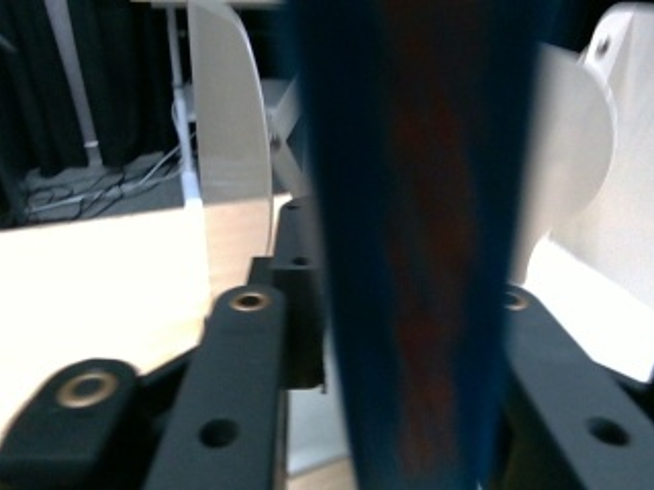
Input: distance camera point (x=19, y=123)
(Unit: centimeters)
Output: 167
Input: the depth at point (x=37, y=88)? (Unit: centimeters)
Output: 165
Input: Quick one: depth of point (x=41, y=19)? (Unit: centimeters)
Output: 156
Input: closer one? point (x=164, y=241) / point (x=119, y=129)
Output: point (x=164, y=241)
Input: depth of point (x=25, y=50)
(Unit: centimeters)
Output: 157
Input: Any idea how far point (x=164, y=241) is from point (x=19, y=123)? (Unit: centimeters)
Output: 176
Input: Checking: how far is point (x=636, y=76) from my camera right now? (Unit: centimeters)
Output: 28
